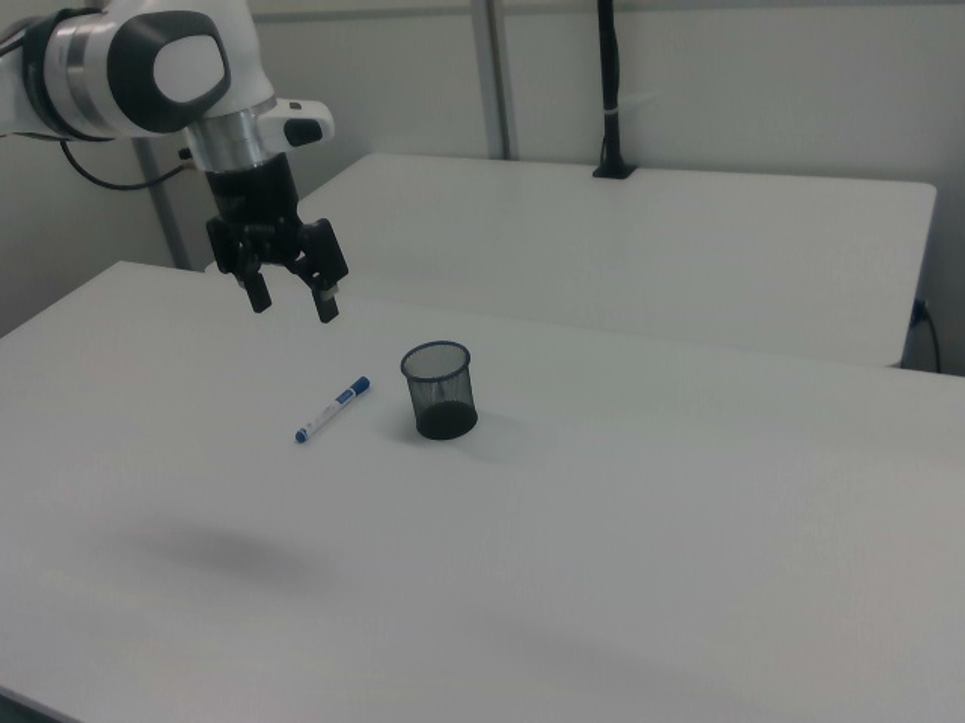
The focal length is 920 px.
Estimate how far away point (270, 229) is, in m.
0.863
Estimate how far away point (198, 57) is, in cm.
71.5
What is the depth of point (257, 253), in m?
0.892
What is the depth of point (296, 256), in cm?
88.2
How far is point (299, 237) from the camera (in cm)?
85.8
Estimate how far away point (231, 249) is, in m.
0.924
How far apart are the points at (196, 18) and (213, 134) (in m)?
0.100
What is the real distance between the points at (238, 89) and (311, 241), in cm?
14.5
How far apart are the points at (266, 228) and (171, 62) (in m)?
0.200
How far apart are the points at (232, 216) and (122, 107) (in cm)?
16.6
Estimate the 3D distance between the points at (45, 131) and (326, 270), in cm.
25.7
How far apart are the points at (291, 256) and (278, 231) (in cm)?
2.9
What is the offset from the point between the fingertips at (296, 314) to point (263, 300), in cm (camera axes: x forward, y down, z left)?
1.8, -1.5, 3.8
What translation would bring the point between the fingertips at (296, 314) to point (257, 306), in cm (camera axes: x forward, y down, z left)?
1.2, -0.8, 4.3
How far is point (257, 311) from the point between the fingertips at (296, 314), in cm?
4.6
